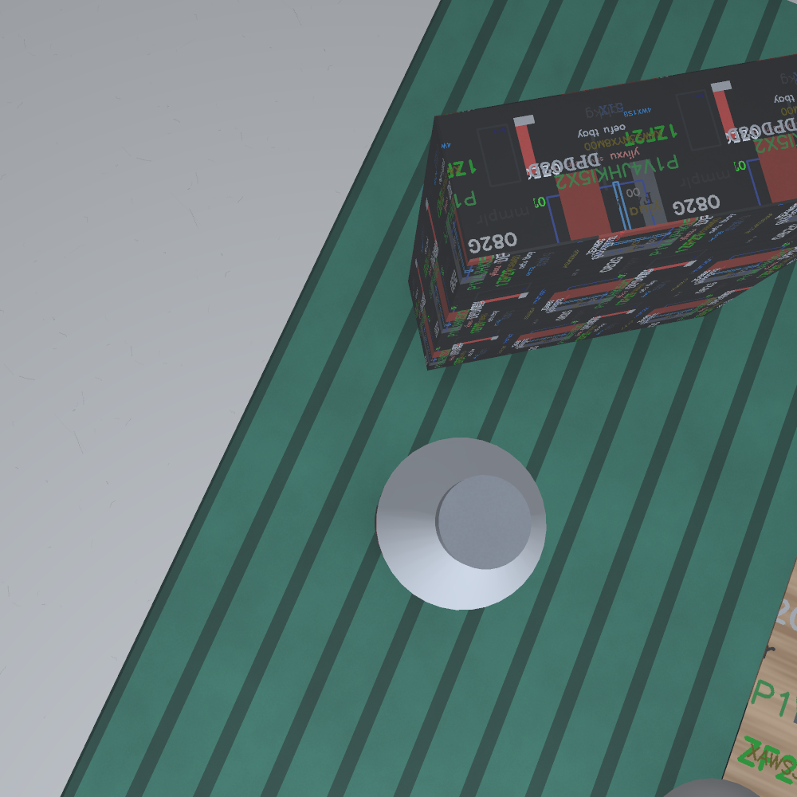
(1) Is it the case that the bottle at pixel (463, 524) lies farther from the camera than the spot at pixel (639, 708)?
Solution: nope
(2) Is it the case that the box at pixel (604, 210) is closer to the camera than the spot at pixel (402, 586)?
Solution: yep
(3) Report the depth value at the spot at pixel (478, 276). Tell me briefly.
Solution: Maybe 28.6 centimetres.
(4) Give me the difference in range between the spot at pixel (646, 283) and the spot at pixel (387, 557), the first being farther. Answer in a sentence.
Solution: The spot at pixel (646, 283) is farther by 5.6 centimetres.
